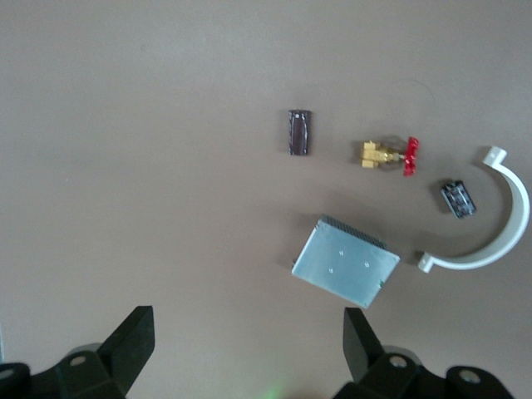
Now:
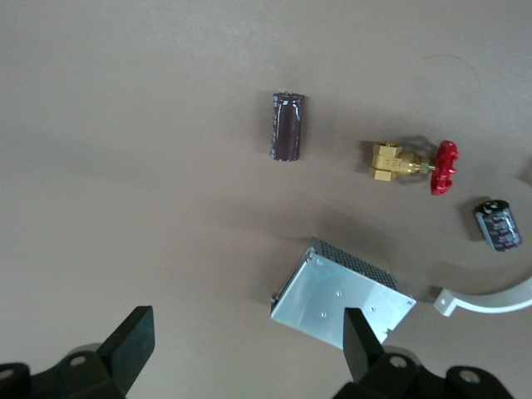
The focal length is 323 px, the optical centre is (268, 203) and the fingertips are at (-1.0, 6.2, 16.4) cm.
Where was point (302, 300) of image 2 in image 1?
[314, 259]
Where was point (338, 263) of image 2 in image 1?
[339, 229]
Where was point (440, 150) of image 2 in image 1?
[407, 144]
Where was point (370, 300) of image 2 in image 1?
[364, 257]
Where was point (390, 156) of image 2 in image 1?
[371, 150]
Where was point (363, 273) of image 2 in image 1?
[359, 237]
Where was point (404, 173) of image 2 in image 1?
[382, 161]
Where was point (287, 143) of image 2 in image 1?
[299, 143]
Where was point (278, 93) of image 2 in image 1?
[291, 110]
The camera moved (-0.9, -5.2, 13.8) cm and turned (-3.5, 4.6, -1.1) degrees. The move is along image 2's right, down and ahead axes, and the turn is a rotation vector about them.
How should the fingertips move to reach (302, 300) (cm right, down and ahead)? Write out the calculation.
Same point in image 1: (314, 259)
Lens distortion: small
Without the rotation = (314, 259) rotated by (3.5, -4.6, 1.1) degrees = (287, 239)
Parallax in y = 239 − 300 = -61 px
Pixels from centre = 239 − 203 = 36 px
Depth = (focal length × move down − pixels from centre × move ahead) ÷ parallax = (323 × (-5.2) − 36 × 13.8) ÷ (-61) = (-1679.6 − 496.8) ÷ (-61) = -2176.4 ÷ (-61) = 35.7 cm
Right of the camera = (x − centre x) × depth ÷ focal length = (302 − 268) × 35.7 ÷ 323 = 3.8 cm
Down from the camera = (y − centre y) × depth ÷ focal length = (300 − 203) × 35.7 ÷ 323 = 10.7 cm
From the fingertips = (right, down, depth) − fingertips = (3.8, 10.7, 35.7) − (-1.0, 6.2, 16.4) = (4.8, 4.5, 19.3) cm
If I closed now, would that point be between the fingertips? no
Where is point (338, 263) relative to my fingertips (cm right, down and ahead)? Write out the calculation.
Same point in image 1: (339, 229)
Lens distortion: small
Without the rotation = (339, 229) rotated by (3.5, -4.6, 1.1) degrees = (312, 210)
Parallax in y = 210 − 263 = -53 px
Pixels from centre = 210 − 203 = 7 px
Depth = (focal length × move down − pixels from centre × move ahead) ÷ parallax = (323 × (-5.2) − 7 × 13.8) ÷ (-53) = (-1679.6 − 96.6) ÷ (-53) = -1776.2 ÷ (-53) = 33.5 cm
Right of the camera = (x − centre x) × depth ÷ focal length = (338 − 268) × 33.5 ÷ 323 = 7.3 cm
Down from the camera = (y − centre y) × depth ÷ focal length = (263 − 203) × 33.5 ÷ 323 = 6.2 cm
From the fingertips = (right, down, depth) − fingertips = (7.3, 6.2, 33.5) − (-1.0, 6.2, 16.4) = (8.3, 0.0, 17.1) cm
If I closed now, would that point be between the fingertips? no
